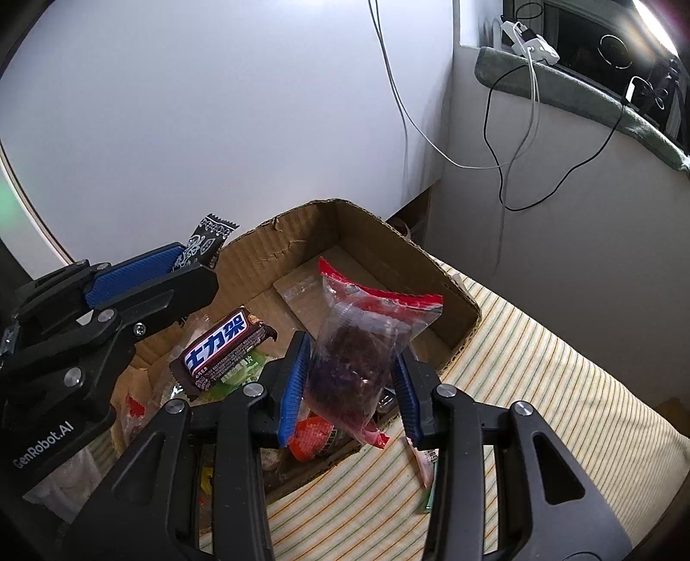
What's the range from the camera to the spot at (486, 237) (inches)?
21.7
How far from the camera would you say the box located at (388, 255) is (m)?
0.212
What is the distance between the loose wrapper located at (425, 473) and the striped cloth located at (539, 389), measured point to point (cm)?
11.4
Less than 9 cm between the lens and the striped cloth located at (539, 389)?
no
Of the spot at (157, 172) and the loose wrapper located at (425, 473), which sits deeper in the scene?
spot at (157, 172)
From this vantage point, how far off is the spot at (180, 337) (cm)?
20.5
